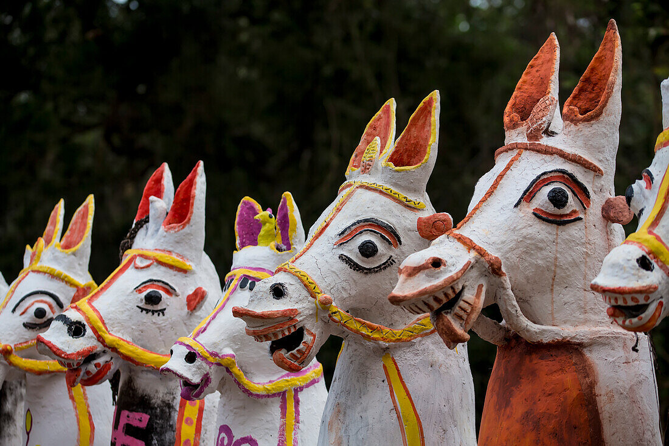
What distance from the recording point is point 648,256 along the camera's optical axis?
76.6 inches

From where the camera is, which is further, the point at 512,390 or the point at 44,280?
the point at 44,280

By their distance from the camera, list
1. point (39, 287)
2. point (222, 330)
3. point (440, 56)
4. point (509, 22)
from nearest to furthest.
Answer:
point (222, 330) < point (39, 287) < point (440, 56) < point (509, 22)

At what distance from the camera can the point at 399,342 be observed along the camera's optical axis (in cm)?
277

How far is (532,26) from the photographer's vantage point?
994 centimetres

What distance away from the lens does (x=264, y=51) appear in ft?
29.3

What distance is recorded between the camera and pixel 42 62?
341 inches

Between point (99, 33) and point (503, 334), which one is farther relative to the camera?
point (99, 33)

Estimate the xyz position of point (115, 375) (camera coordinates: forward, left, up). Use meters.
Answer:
(4.06, 1.11, -0.77)

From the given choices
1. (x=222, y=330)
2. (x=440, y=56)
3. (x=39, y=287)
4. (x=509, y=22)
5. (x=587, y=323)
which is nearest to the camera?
(x=587, y=323)

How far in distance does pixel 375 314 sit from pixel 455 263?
26.5 inches

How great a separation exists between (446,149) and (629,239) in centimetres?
681

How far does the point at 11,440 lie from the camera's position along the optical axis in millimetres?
4711

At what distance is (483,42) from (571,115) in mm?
6575

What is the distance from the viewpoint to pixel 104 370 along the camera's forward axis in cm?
369

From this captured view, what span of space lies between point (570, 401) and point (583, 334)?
7.7 inches

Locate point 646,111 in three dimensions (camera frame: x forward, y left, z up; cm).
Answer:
(948, -369, 131)

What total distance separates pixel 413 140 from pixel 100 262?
5988mm

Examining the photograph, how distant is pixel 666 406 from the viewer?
266 inches

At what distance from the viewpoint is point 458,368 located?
2809 mm

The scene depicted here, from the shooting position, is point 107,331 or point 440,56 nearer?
point 107,331

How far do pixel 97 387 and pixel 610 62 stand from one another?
10.3ft

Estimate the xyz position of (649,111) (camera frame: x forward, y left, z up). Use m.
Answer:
(9.52, -3.73, 1.33)
